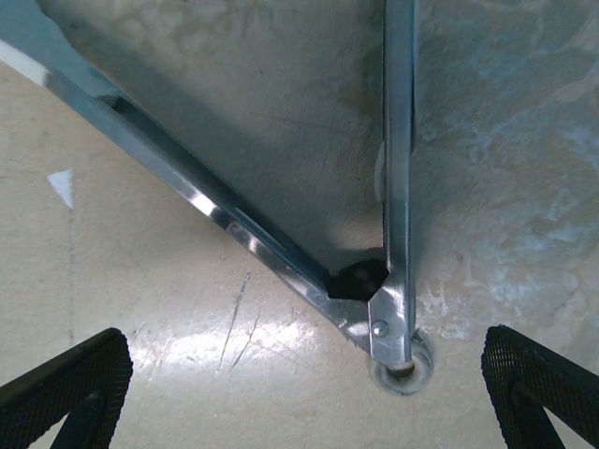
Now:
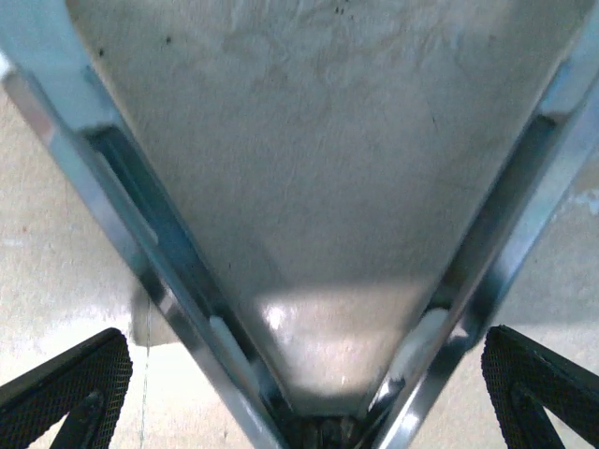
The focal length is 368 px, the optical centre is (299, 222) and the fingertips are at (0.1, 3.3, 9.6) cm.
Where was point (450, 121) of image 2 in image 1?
[273, 71]
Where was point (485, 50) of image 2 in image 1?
[290, 20]
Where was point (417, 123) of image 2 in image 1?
[250, 74]
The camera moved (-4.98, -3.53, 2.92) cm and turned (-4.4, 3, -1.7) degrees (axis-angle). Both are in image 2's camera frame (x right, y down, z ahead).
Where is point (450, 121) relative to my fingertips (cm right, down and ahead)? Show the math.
In image 1: (273, 71)
Lens distortion: small
Without the rotation = (273, 71) rotated by (4.4, -3, 1.7) degrees = (257, 35)
Parallax in x = 257 - 450 = -193 px
Pixels from centre = 257 - 299 = -42 px
Depth = (focal length * move right - pixels from centre * move ahead) / parallax = (368 * (-4.98) - (-42) * 2.92) / (-193) = (-1832.64 - (-122.64)) / (-193) = -1710 / (-193) = 8.9 cm
Right of the camera = (x - centre x) * depth / focal length = (450 - 299) * 8.9 / 368 = 3.7 cm
Down from the camera = (y - centre y) * depth / focal length = (121 - 222) * 8.9 / 368 = -2.4 cm
Offset = (right, down, depth) - fingertips = (3.7, -2.4, 8.9) - (0.1, 3.3, 9.6) = (3.6, -5.7, -0.7) cm
Between the fingers? no
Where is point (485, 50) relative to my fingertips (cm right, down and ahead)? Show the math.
In image 1: (290, 20)
Lens distortion: small
Without the rotation = (290, 20) rotated by (4.4, -3, 1.7) degrees = (277, -19)
Parallax in x = 277 - 485 = -208 px
Pixels from centre = 277 - 299 = -22 px
Depth = (focal length * move right - pixels from centre * move ahead) / parallax = (368 * (-4.98) - (-22) * 2.92) / (-208) = (-1832.64 - (-64.24)) / (-208) = -1768.4 / (-208) = 8.5 cm
Right of the camera = (x - centre x) * depth / focal length = (485 - 299) * 8.5 / 368 = 4.3 cm
Down from the camera = (y - centre y) * depth / focal length = (50 - 222) * 8.5 / 368 = -4.0 cm
Offset = (right, down, depth) - fingertips = (4.3, -4.0, 8.5) - (0.1, 3.3, 9.6) = (4.2, -7.3, -1.1) cm
Between the fingers? no
